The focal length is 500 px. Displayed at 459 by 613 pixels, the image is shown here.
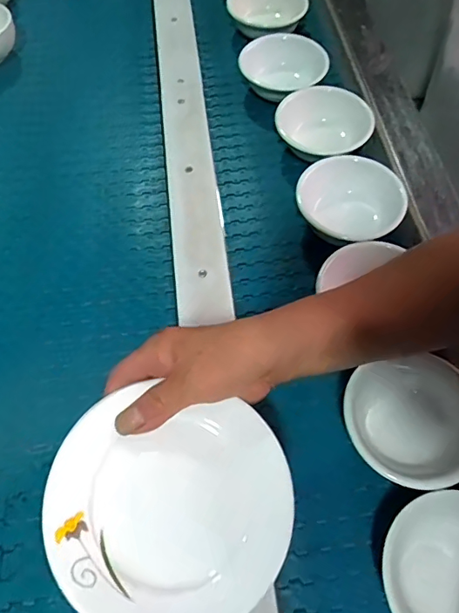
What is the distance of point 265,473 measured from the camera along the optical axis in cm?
33.5

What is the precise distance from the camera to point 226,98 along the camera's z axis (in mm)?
657

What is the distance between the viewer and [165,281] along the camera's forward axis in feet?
1.723

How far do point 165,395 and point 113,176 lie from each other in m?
0.361

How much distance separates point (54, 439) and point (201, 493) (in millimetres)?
183

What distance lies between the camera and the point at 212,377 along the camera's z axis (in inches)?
12.64

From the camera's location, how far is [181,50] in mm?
698

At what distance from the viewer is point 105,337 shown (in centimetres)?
50.1

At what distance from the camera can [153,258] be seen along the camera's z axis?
1.780 ft

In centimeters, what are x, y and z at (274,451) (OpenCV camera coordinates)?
(3.1, 9.7, 34.2)

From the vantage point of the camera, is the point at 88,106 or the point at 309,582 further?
the point at 88,106

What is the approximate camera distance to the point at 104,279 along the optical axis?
0.532 metres

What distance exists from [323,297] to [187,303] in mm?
190

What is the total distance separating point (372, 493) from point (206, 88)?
53.6cm

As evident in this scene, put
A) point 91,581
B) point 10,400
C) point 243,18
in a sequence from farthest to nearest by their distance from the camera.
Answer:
point 243,18, point 10,400, point 91,581

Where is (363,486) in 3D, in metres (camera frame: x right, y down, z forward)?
(0.113, 0.151, 0.428)

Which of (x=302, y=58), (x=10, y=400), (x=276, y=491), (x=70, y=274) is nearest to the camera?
(x=276, y=491)

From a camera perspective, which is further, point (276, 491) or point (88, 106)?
point (88, 106)

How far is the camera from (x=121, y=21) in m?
0.737

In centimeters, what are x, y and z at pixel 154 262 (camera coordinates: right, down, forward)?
(-8.0, -4.7, 53.9)

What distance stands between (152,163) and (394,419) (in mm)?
398

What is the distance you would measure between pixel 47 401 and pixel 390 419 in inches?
12.15

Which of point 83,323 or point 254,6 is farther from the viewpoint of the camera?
point 254,6
